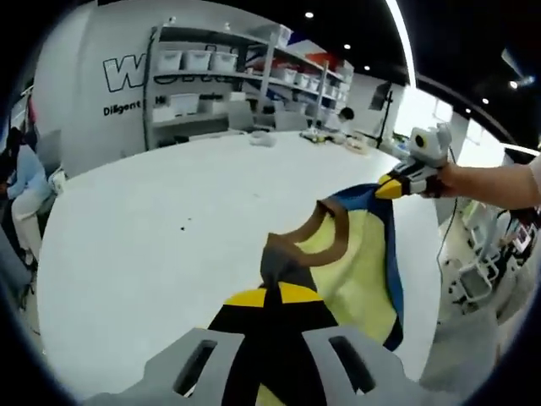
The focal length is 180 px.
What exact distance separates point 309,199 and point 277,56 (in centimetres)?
303.5

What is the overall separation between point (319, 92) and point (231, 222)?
354.0 centimetres

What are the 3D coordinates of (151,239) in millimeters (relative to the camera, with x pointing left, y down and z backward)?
(255, 79, -305)

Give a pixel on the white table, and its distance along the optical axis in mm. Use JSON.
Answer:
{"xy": [169, 220], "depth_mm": 362}

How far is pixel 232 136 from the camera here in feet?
3.248

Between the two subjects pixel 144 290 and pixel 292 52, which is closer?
pixel 144 290

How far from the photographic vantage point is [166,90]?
1.683 metres

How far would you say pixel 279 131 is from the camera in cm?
138.9

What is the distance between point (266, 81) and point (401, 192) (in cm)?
241.1

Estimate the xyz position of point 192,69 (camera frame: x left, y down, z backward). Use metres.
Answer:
(0.865, -1.401, -1.371)

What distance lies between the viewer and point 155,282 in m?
0.235

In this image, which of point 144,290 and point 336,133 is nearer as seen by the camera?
point 144,290

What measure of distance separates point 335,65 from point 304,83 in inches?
89.70

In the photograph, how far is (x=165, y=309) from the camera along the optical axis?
20.3 centimetres

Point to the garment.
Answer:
(359, 262)

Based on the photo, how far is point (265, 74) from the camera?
193.5 centimetres

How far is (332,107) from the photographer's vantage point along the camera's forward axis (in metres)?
4.069

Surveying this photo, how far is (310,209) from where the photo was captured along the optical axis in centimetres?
49.1

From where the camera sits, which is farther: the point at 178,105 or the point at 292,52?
the point at 292,52
